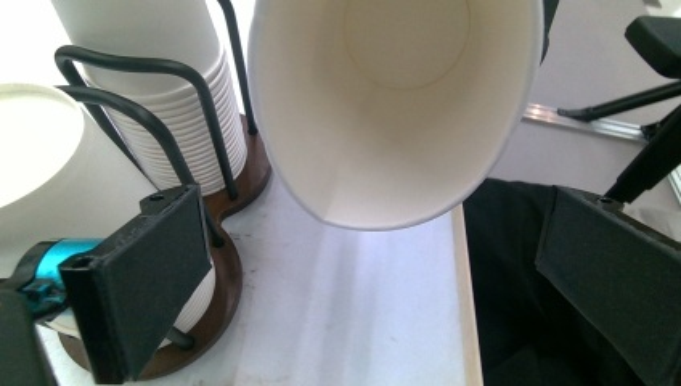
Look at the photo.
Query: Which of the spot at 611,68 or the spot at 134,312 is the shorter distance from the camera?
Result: The spot at 134,312
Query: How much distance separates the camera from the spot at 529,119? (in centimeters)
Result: 130.7 centimetres
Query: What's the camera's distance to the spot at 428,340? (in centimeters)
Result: 22.5 centimetres
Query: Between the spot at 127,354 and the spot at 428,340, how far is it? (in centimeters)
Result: 19.9 centimetres
